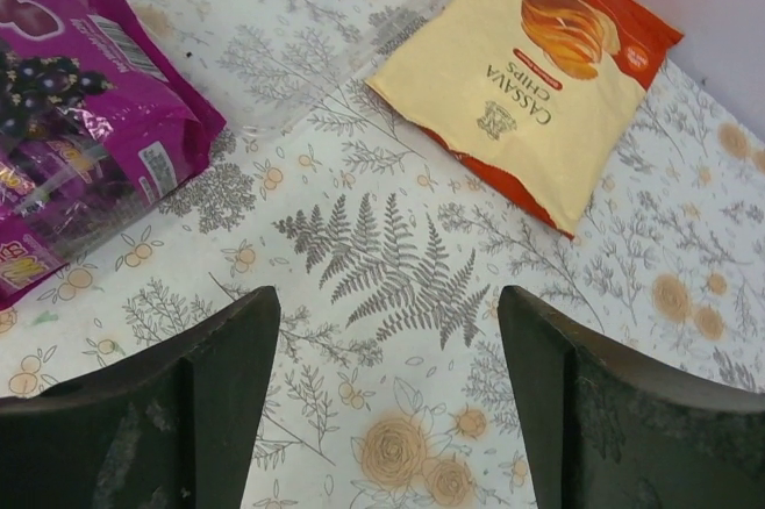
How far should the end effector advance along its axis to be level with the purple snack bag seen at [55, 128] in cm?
11.0 cm

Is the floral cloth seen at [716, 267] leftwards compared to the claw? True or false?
false

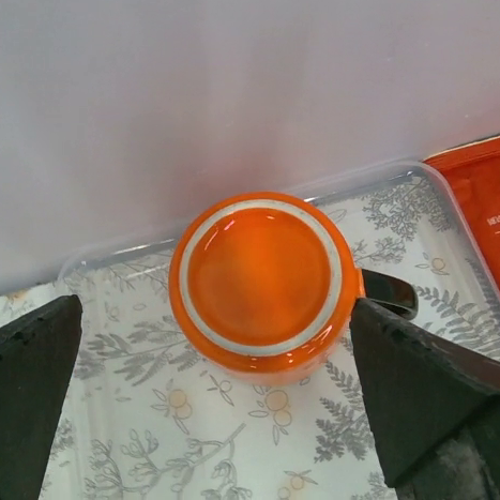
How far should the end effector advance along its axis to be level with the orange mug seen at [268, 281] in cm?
3.6 cm

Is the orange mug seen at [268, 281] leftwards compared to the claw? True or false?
false

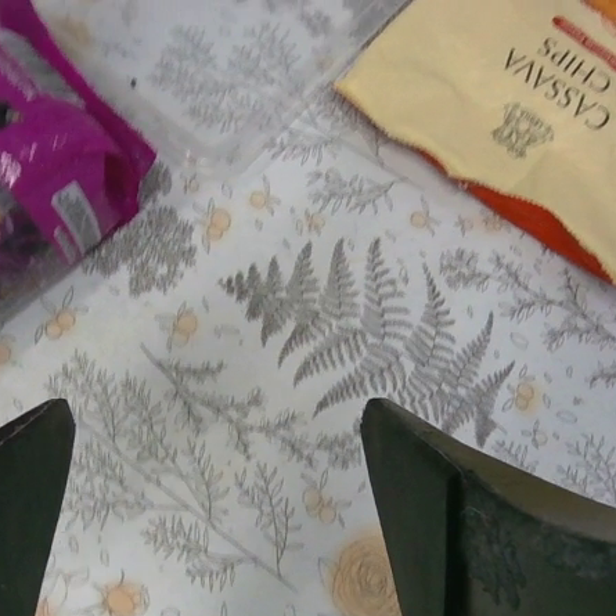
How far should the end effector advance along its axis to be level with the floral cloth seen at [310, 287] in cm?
14.1 cm

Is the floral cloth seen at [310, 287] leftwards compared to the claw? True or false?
false

